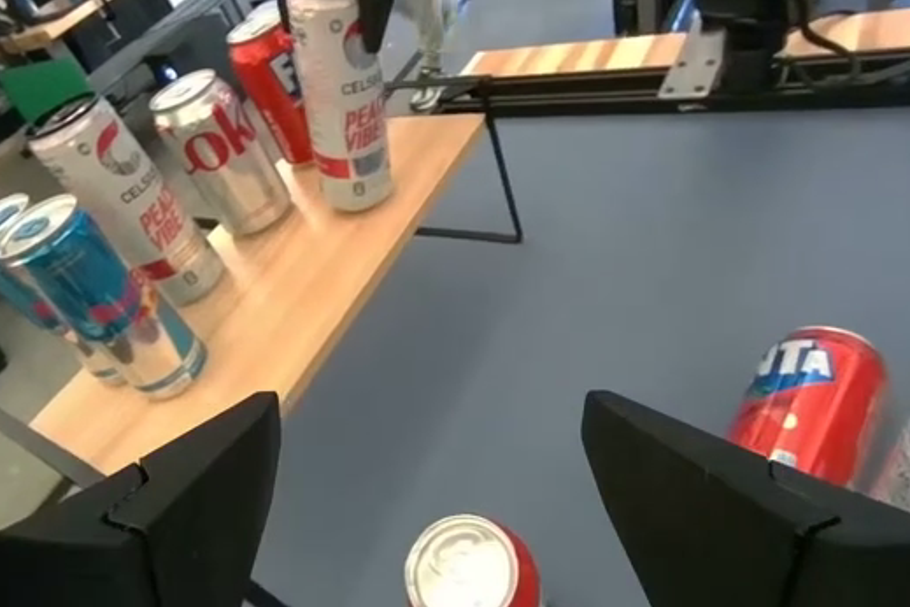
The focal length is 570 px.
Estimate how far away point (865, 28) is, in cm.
56.5
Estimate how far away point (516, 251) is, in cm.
57.0
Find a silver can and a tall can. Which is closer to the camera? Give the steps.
Silver can: pixel (204, 125), depth ≈ 38.8 cm
Tall can: pixel (807, 418), depth ≈ 30.0 cm
Compare the depths: 30.0 < 38.8
Closer: tall can
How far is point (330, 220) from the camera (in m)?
0.439
